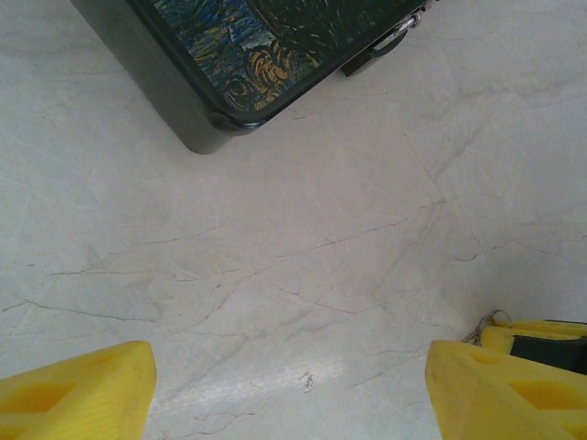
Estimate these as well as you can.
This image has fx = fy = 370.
Q: Check the photo: how much farther is the point at (503,97) than the point at (309,305)?
a) 6.0 cm
b) 11.8 cm
A: a) 6.0 cm
Q: For this image, determine the depth of the point at (29,131).
a) 26.5 cm
b) 16.9 cm
A: b) 16.9 cm
Q: ok so the point at (89,34) and the point at (218,394), which one is further away from the camera in this shot
a) the point at (89,34)
b) the point at (218,394)
A: b) the point at (218,394)
Q: Does the camera see the point at (556,355) from a shorter distance than the point at (459,420)?
a) No
b) Yes
A: a) No
Q: Length of the straight line joining the point at (218,394) and the point at (309,305)?
a) 4.6 cm
b) 7.4 cm
c) 19.1 cm
d) 11.9 cm
A: b) 7.4 cm
